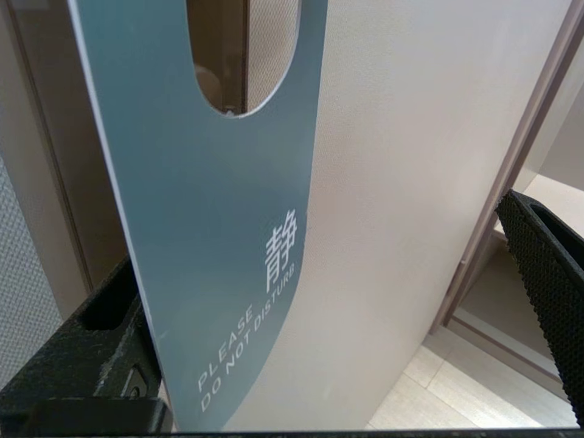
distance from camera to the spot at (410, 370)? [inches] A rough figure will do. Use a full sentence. The distance between the lens and the spot at (410, 370) is 41 inches.
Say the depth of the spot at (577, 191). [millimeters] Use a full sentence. The camera sees the spot at (577, 191) at a depth of 1103 millimeters.
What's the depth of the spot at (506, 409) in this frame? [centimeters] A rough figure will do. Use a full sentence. The range from the camera to the spot at (506, 409) is 97 centimeters.
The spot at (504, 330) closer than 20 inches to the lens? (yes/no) no
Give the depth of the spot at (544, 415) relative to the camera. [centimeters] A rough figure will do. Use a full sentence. The depth of the spot at (544, 415) is 96 centimeters.
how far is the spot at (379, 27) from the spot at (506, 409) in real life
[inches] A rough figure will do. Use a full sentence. Measured in 3D, the distance from the spot at (506, 409) to the spot at (379, 27) is 42 inches.
